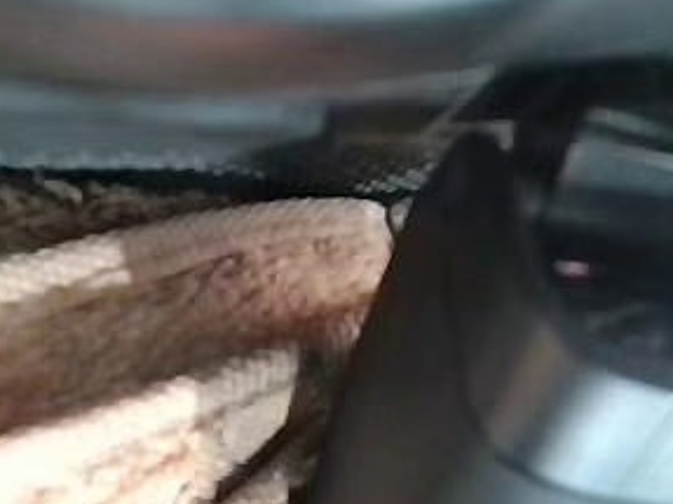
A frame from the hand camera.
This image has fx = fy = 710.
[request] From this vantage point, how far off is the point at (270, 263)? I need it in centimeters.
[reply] It's 7.9 cm away.
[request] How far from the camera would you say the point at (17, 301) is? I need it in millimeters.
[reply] The point at (17, 301) sits about 69 mm away.
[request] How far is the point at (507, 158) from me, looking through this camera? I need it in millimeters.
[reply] Depth: 64 mm.
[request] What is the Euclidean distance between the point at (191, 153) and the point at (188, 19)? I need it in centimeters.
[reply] Roughly 1.8 cm in a straight line.
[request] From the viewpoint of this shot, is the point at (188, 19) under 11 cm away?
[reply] yep
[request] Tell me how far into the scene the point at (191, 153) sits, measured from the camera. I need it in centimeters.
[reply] Maybe 7.3 cm.
